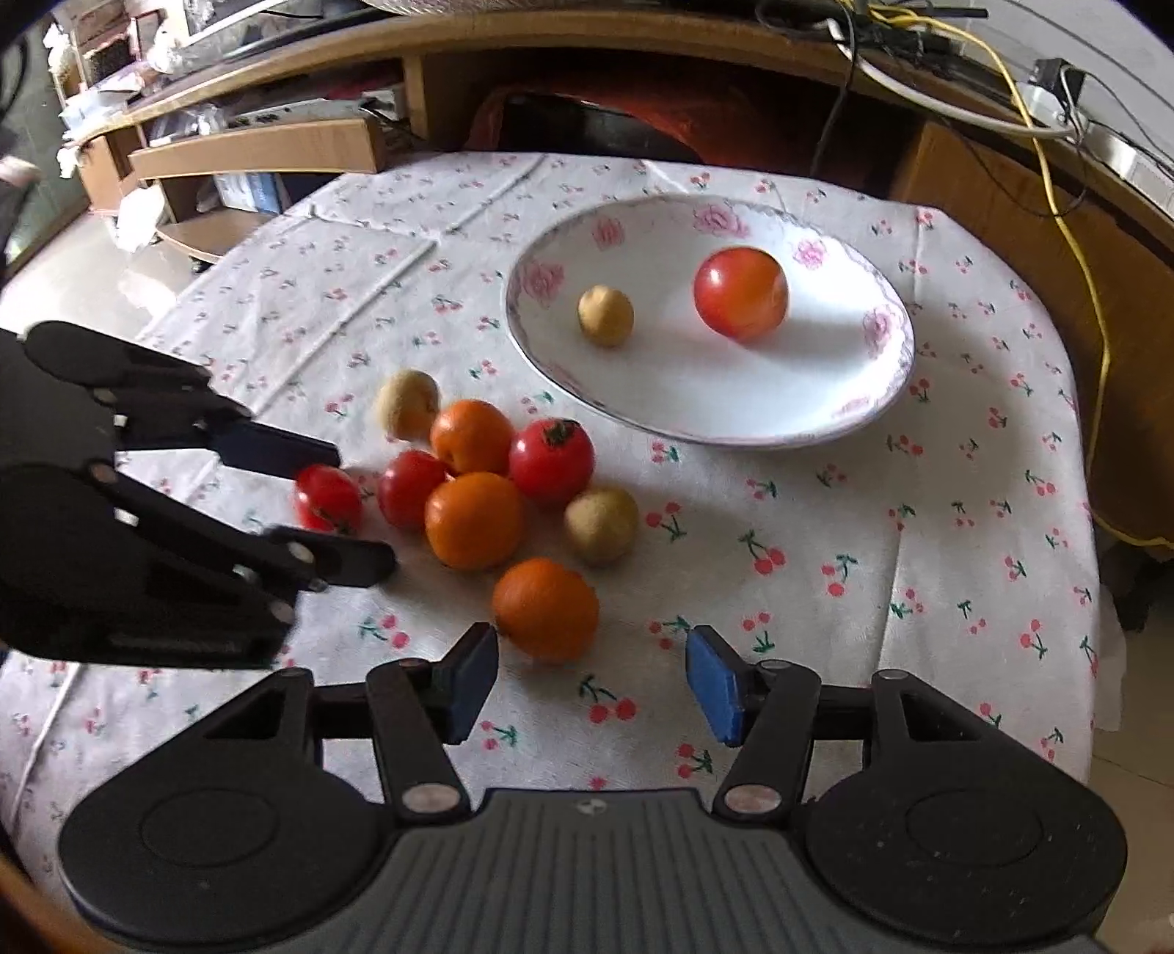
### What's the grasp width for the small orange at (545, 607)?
32 millimeters

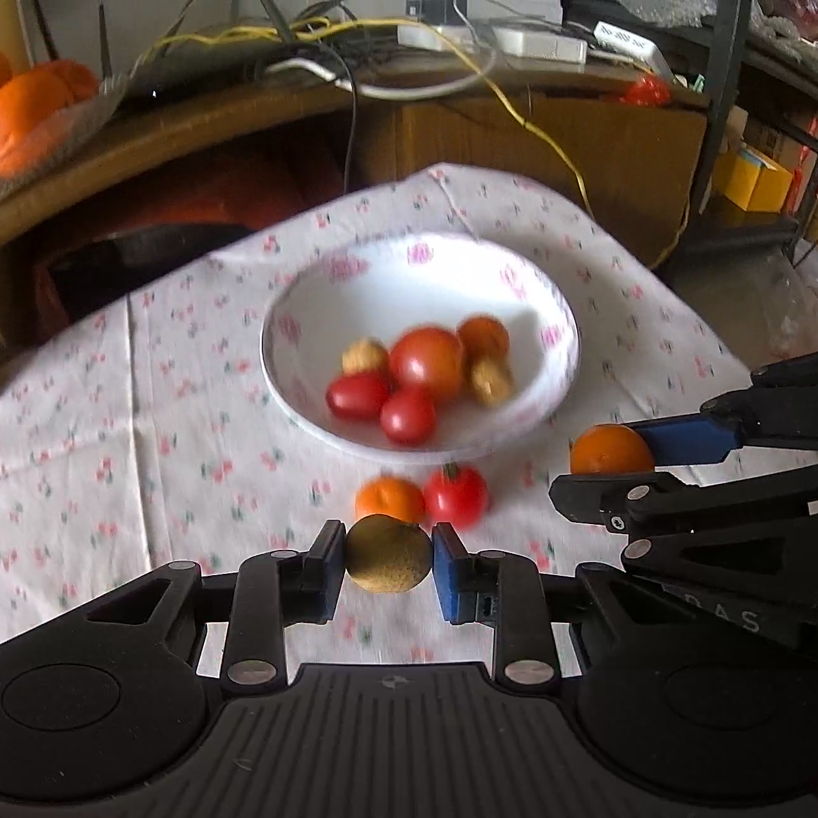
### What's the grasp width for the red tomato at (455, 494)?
28 millimeters

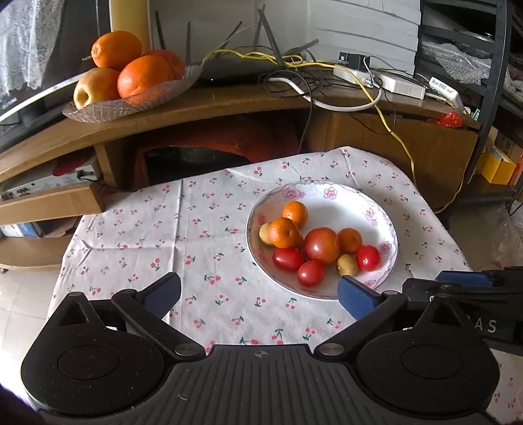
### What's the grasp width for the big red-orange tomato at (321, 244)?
36 millimeters

